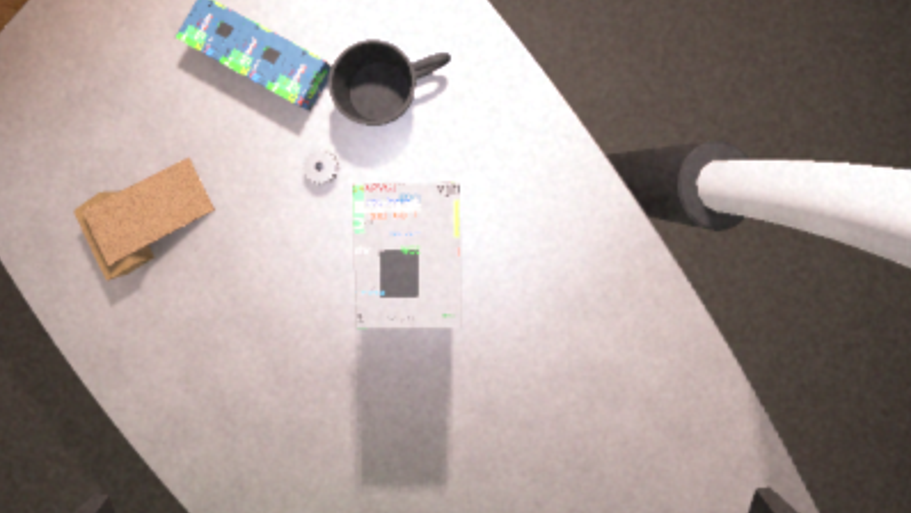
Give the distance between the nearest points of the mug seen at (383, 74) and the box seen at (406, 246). 50 millimeters
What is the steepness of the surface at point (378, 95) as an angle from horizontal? 0 degrees
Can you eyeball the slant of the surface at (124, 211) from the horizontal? 30 degrees
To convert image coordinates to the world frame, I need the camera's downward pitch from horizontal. 83 degrees
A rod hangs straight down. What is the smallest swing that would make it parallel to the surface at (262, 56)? 90 degrees
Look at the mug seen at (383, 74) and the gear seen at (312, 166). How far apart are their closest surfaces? 38 millimeters
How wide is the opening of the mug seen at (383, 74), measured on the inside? 69 millimeters
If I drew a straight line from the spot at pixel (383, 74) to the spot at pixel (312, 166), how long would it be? 111 millimeters
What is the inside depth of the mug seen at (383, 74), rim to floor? 62 millimeters
